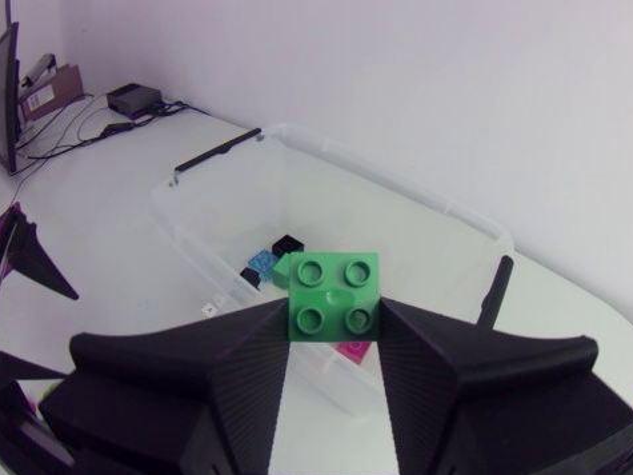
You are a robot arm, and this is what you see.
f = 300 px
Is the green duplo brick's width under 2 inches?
Yes

